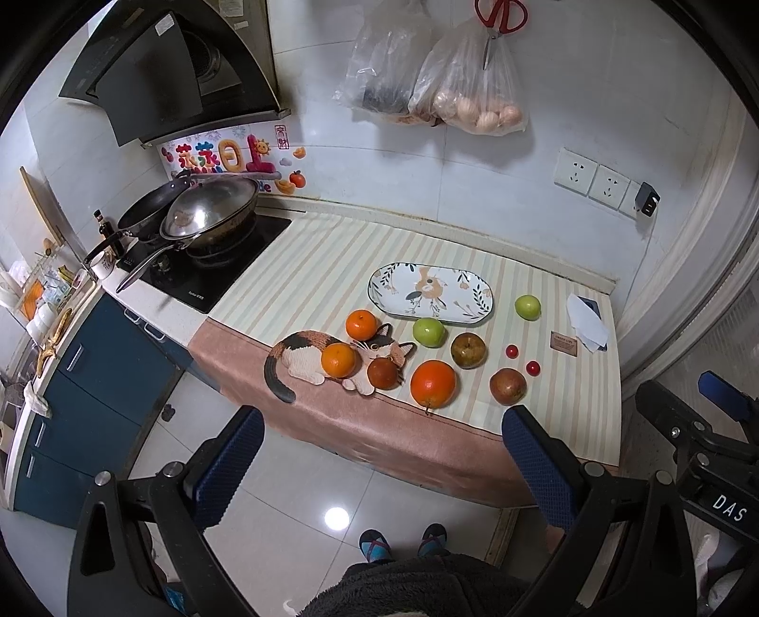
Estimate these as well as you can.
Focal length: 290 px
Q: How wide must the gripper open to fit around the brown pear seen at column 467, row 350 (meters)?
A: 0.067 m
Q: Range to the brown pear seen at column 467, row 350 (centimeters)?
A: 50.0 cm
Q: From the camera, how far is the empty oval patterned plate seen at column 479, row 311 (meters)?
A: 0.600 m
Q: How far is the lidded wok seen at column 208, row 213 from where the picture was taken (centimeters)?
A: 61.2 cm
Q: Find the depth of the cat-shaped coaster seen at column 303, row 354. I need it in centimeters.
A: 56.1 cm
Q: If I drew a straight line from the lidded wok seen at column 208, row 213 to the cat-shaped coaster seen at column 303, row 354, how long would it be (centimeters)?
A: 44.9 cm
